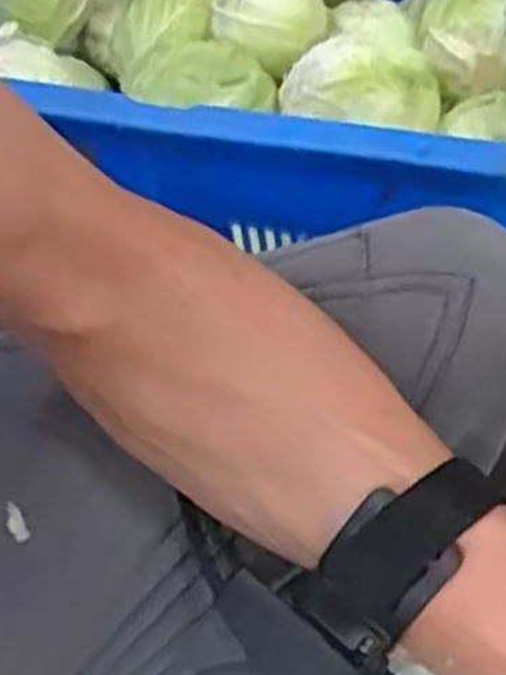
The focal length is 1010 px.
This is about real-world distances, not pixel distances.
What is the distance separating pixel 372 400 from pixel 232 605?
0.288 ft

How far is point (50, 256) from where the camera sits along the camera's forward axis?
33.9 cm

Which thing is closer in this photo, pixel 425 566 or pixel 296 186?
pixel 425 566

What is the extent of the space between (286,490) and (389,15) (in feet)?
1.98

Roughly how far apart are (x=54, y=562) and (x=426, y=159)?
27.0 centimetres

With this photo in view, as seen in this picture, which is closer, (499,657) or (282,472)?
(499,657)

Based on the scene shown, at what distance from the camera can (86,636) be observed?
385mm

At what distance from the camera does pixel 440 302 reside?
37.3 cm

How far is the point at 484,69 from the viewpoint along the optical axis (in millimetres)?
765

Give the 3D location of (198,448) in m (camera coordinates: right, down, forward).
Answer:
(-0.018, 0.038, 0.346)

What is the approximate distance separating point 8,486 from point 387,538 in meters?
0.17

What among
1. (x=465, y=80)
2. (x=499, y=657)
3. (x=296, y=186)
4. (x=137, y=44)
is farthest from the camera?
(x=137, y=44)

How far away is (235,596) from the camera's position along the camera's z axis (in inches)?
13.90

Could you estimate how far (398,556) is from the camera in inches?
12.38

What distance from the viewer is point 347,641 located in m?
0.33

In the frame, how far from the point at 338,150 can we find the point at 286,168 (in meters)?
0.03

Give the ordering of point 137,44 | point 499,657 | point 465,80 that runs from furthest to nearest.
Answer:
point 137,44 > point 465,80 > point 499,657

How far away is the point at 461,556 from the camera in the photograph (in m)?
0.32

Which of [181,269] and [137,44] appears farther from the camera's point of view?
[137,44]

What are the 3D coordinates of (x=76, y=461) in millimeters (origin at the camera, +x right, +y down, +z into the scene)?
(-71, 50, 413)

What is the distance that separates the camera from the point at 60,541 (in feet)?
1.31

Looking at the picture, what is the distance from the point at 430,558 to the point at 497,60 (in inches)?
21.16

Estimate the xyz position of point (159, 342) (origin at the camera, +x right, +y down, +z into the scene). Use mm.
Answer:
(-31, 2, 342)
